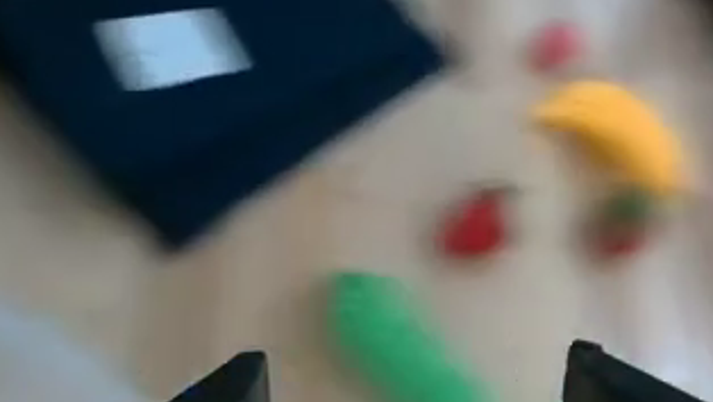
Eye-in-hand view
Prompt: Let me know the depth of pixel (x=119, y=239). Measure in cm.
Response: Roughly 28.3 centimetres.

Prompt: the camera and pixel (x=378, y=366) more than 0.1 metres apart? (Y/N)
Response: Y.

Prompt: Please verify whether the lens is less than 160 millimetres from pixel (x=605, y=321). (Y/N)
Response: N.

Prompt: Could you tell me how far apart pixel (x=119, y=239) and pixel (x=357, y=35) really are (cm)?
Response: Roughly 18.0 centimetres.

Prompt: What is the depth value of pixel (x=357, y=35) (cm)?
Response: Roughly 39.8 centimetres.

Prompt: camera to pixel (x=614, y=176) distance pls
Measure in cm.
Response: Roughly 45.1 centimetres.

